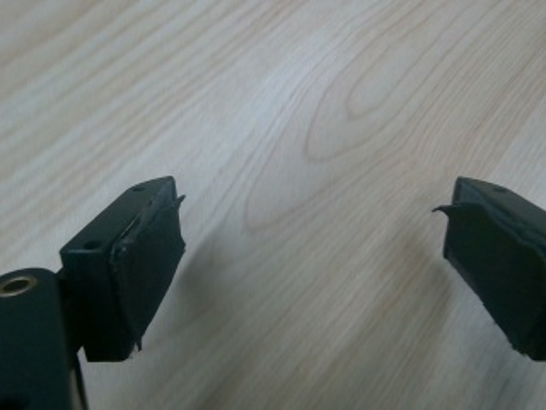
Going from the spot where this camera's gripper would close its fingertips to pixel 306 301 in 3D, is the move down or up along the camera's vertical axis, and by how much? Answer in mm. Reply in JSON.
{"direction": "down", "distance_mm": 29}

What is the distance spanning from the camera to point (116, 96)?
0.143m

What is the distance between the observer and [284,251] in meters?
0.122

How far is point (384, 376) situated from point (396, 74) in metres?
0.108

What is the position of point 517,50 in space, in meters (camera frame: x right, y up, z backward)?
(0.096, 0.061, -0.141)

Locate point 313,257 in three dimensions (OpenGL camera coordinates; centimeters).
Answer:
(1.3, -1.7, -12.1)

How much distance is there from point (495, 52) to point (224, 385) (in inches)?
6.13

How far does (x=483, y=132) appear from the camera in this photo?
130 millimetres

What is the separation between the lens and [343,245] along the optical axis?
122 millimetres

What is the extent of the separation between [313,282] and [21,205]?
10.3 cm

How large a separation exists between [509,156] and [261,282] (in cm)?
9.6

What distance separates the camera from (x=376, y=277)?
0.119 metres

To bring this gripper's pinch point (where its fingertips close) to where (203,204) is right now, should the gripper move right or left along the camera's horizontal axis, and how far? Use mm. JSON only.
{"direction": "left", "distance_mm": 38}

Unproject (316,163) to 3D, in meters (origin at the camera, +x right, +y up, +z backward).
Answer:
(0.015, 0.015, -0.131)

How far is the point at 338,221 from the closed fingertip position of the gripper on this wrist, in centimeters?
1.6

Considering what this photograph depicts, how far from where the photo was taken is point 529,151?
127 millimetres

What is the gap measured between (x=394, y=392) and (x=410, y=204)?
6.0cm

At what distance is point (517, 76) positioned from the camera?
0.137m

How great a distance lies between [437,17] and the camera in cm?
14.8

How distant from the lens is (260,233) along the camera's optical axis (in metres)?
0.124

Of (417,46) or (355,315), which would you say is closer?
(355,315)

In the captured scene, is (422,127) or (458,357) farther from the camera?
(422,127)

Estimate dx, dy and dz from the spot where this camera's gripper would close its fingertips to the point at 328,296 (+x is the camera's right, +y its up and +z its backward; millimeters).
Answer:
(4, -27, -6)

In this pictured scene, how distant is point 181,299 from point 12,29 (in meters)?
0.136

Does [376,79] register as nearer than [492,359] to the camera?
No
